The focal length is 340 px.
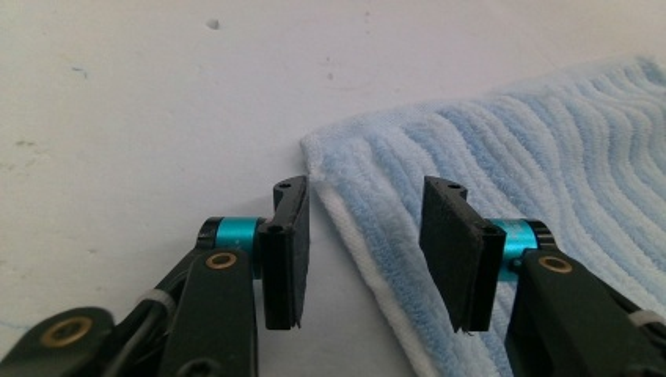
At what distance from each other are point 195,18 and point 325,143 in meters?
0.096

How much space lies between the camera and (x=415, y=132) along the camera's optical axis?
131mm

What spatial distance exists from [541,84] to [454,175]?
10.2 cm

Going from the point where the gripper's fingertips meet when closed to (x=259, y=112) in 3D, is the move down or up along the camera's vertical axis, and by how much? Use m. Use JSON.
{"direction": "up", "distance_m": 0.036}

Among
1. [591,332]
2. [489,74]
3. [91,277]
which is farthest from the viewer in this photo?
[489,74]

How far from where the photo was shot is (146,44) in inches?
5.44

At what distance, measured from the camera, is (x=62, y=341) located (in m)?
0.051

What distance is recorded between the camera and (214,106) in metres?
0.129

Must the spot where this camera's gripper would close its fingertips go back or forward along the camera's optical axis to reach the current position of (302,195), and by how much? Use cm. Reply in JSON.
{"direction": "back", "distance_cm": 2.8}

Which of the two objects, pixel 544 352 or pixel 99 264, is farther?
pixel 99 264

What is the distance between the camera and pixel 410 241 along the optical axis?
0.319ft

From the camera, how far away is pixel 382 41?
6.98 inches

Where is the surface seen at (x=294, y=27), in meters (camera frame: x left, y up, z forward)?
(0.018, 0.079, 0.167)

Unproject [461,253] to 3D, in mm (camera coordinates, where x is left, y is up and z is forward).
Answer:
(-28, -15, 74)

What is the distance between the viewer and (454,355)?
9.6 centimetres

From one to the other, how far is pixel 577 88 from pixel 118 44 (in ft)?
0.711

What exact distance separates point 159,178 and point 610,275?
15.3cm

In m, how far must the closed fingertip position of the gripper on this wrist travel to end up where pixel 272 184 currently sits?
0.032

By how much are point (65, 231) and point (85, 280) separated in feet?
0.053

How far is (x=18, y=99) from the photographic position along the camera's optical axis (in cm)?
11.1

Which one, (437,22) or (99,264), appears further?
(437,22)

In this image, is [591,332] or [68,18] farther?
[68,18]

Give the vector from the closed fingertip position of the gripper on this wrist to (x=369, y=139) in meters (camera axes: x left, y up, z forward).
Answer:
(-0.003, 0.024, 0.009)

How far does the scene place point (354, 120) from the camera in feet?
0.435

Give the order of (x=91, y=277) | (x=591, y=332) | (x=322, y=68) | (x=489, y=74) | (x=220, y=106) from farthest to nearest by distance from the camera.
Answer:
(x=489, y=74), (x=322, y=68), (x=220, y=106), (x=91, y=277), (x=591, y=332)

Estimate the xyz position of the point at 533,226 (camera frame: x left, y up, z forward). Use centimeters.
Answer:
(-4.7, -0.9, 7.8)

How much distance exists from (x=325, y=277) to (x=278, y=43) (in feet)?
0.365
